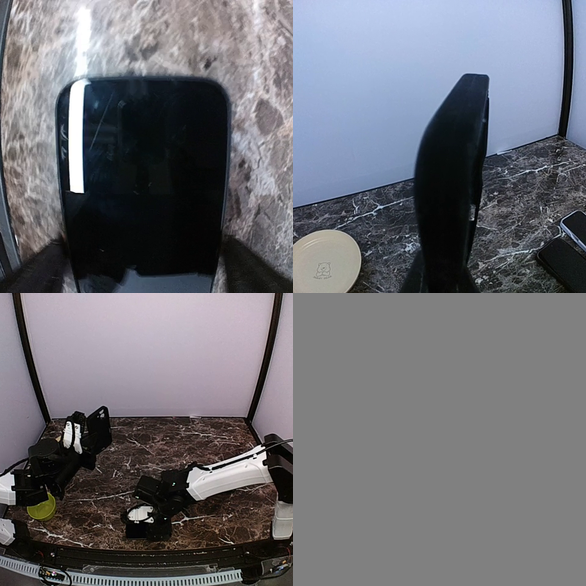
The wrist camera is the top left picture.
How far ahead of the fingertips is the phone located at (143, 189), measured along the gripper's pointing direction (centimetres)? 0.9
